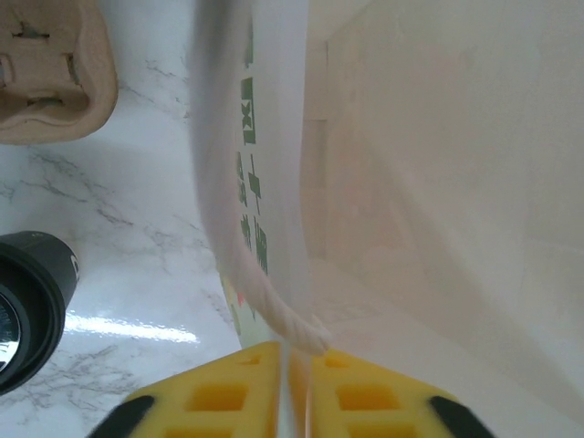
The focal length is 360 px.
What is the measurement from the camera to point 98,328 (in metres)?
0.307

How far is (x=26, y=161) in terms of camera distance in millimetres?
274

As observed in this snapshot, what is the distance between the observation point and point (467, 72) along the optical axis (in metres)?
0.176

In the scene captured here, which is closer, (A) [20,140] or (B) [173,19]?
(A) [20,140]

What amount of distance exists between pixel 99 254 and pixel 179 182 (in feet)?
0.294

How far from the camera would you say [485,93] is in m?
0.167

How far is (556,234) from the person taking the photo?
0.467ft

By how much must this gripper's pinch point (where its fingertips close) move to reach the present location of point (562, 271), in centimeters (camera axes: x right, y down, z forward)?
(10.7, -1.6, 4.8)

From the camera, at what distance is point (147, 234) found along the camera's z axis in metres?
0.309

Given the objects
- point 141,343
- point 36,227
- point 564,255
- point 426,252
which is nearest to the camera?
point 564,255

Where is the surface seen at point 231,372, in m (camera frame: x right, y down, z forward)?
(-0.012, 0.031, 0.073)

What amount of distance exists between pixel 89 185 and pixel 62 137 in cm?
6.2

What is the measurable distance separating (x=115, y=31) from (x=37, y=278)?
0.201 meters

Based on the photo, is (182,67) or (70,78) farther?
(182,67)

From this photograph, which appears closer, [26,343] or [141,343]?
[26,343]

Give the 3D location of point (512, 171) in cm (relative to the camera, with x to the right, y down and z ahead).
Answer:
(9.8, -2.3, 15.8)

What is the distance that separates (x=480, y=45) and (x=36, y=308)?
25.8 centimetres

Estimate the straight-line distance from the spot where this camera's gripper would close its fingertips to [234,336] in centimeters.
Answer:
27.1

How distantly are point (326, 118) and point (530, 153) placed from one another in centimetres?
20.0

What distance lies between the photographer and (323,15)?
0.899 ft

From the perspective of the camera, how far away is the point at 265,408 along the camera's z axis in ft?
0.203

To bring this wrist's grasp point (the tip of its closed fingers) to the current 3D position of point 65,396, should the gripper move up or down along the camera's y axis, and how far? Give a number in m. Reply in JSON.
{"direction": "down", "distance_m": 0.115}

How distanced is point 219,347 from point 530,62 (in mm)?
319

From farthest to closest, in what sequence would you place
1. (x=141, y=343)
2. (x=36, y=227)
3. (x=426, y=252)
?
(x=141, y=343)
(x=36, y=227)
(x=426, y=252)

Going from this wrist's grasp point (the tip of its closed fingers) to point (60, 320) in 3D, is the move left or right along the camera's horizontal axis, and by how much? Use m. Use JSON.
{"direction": "left", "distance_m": 0.129}

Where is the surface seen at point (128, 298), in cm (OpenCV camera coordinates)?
(-14.3, 6.7, 31.1)

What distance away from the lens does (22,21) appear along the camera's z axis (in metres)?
0.243
